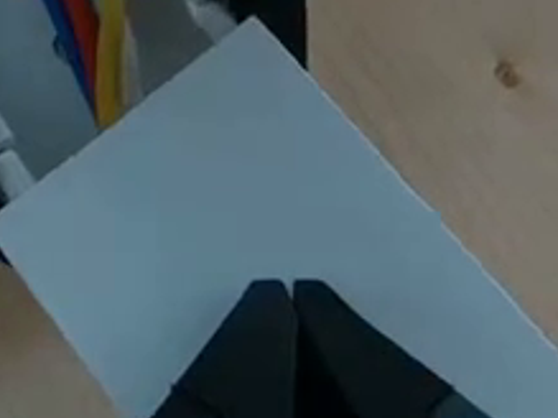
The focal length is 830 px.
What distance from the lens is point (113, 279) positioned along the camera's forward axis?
119 millimetres

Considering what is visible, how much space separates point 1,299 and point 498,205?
0.312 ft

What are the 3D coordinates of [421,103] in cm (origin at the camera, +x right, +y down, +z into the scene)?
(2.7, -2.0, 16.3)

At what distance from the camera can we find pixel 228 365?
81 mm

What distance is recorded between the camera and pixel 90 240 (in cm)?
11.9

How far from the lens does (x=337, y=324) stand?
92 mm

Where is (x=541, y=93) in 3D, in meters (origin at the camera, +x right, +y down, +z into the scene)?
(0.049, -0.022, 0.163)

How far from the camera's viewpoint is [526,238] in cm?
15.8

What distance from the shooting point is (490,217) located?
15.9 centimetres

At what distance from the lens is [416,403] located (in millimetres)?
74

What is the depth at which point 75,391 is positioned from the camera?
153mm

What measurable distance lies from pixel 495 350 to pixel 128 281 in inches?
1.99

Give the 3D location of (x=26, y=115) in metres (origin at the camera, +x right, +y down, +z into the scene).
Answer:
(-0.043, -0.016, 0.139)

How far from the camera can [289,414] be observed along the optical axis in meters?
0.07
